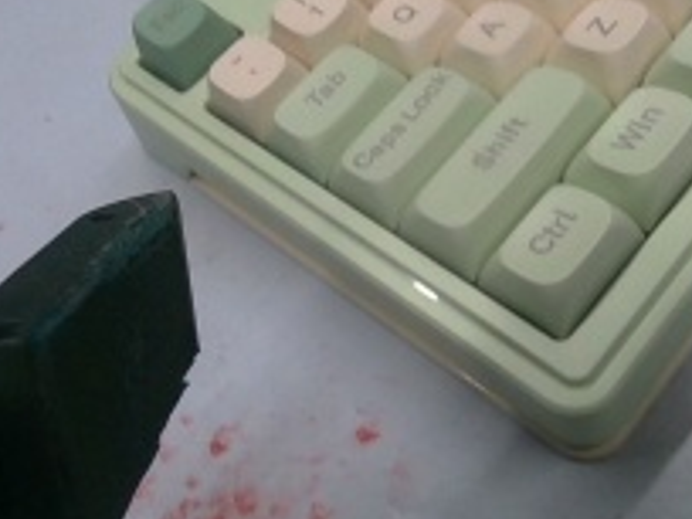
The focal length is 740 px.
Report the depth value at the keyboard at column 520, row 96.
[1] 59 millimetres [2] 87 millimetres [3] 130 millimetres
[3] 130 millimetres
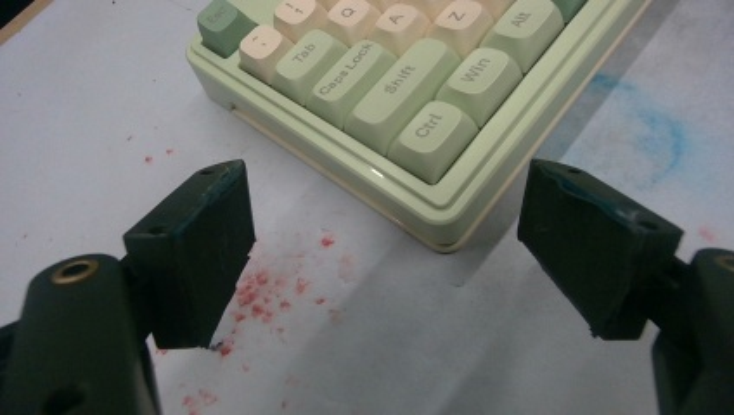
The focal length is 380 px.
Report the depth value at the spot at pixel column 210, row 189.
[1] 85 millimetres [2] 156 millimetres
[1] 85 millimetres
